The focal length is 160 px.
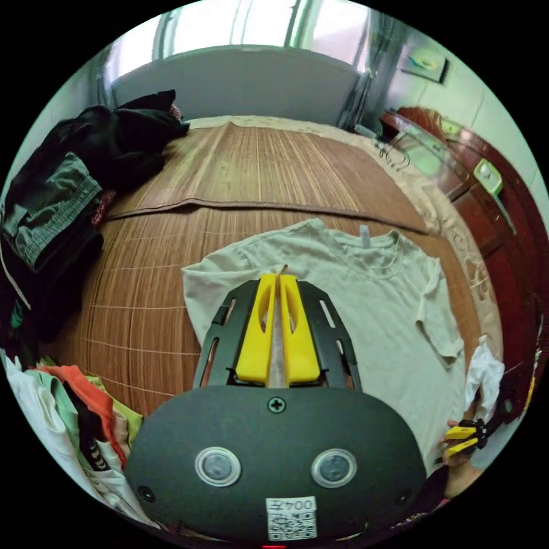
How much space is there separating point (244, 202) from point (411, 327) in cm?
45.1

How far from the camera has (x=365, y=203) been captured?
0.401 metres

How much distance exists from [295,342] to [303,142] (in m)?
0.812

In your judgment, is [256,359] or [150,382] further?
[150,382]

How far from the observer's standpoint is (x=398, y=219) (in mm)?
414

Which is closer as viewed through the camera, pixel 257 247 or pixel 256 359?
pixel 256 359

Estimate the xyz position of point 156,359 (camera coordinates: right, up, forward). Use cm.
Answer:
(-17.4, -11.7, 17.9)

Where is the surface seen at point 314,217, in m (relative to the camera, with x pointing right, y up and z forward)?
(0.085, 0.139, 0.337)

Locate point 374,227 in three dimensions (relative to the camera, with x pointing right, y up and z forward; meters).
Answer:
(0.256, 0.136, 0.364)

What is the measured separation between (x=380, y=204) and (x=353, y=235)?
23.2cm

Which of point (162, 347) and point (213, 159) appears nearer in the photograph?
point (162, 347)

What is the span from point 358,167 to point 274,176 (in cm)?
43.6

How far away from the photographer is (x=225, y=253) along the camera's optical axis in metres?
0.253

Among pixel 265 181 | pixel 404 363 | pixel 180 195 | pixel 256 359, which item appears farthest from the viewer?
pixel 265 181

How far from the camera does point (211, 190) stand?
323 mm

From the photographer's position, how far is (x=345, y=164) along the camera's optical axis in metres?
0.514

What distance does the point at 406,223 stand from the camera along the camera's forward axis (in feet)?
1.379

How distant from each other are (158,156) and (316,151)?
580 mm

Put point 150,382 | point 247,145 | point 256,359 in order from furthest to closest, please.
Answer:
point 247,145
point 150,382
point 256,359

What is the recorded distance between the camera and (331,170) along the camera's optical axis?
0.462 m

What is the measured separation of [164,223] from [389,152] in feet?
4.533

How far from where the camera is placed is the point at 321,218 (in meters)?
0.339

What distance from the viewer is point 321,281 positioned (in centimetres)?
27.2
